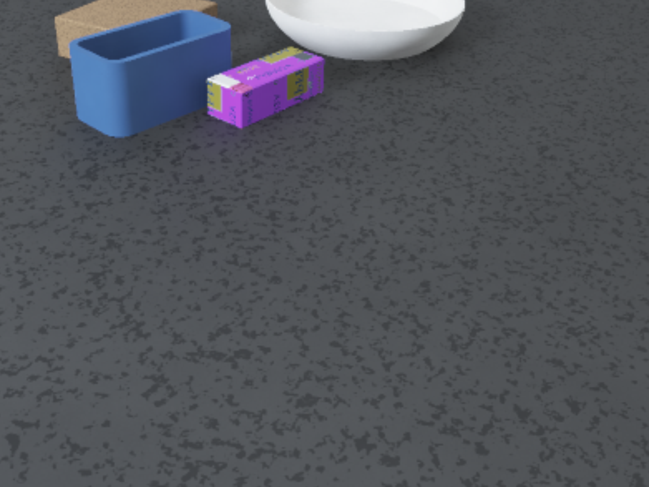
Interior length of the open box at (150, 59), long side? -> approx. 69 millimeters
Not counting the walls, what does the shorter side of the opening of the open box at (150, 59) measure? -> approx. 31 millimeters
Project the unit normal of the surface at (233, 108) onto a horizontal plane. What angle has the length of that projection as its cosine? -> approx. 0 deg
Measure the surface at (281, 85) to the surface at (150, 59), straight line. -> approx. 66 millimeters
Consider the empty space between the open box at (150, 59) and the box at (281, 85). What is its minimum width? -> approx. 7 millimeters
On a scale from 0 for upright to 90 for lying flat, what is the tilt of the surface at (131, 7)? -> approx. 90 deg
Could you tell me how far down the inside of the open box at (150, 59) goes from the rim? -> approx. 33 millimeters
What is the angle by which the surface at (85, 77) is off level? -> approx. 90 deg
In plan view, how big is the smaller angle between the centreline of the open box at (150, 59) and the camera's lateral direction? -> approx. 48 deg
